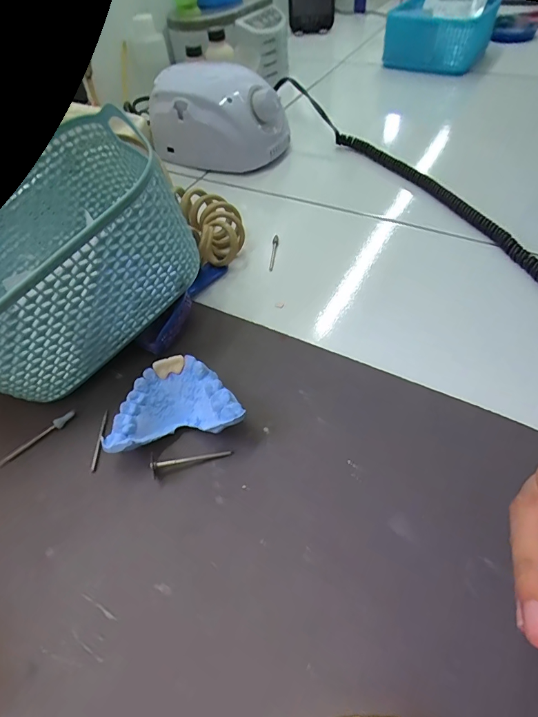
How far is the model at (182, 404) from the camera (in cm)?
23.4
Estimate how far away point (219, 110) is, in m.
0.402
